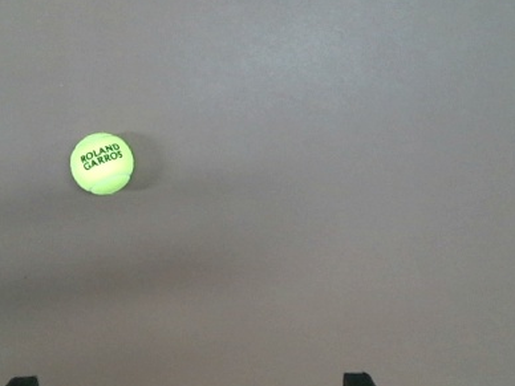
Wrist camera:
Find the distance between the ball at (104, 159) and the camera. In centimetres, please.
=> 54.1 centimetres
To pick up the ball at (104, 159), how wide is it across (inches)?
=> 2.6 inches
